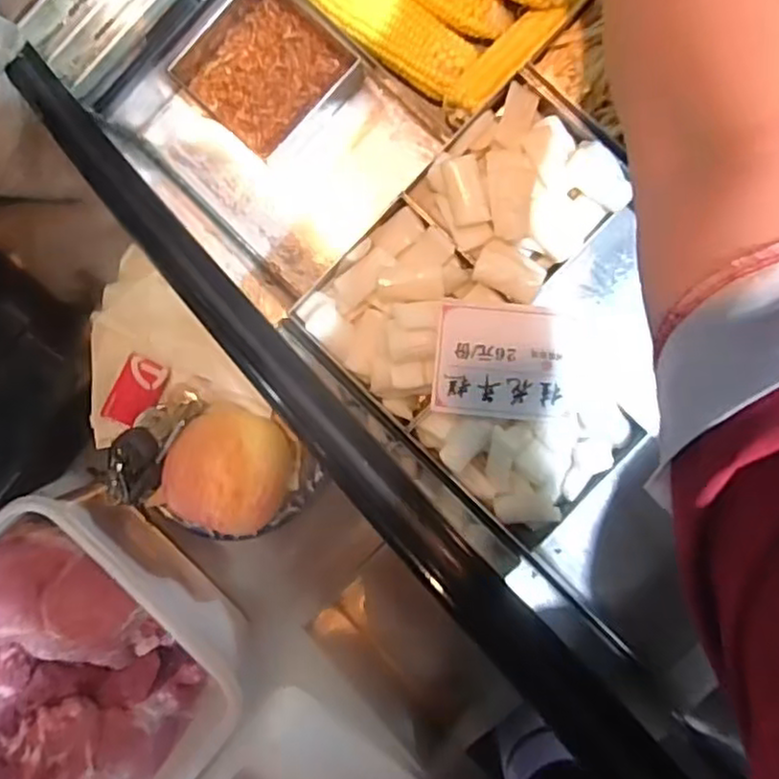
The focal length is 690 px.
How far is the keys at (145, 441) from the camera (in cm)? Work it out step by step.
Edge pixels: (187, 390), (121, 503)
True size ≈ 9.0 cm
Size in pixels = √((187 − 121)² + (503 − 390)²) = 131 px
Distance from the camera = focal length × true size ÷ size in pixels = 690 × 9.0 ÷ 131 = 47.4 cm
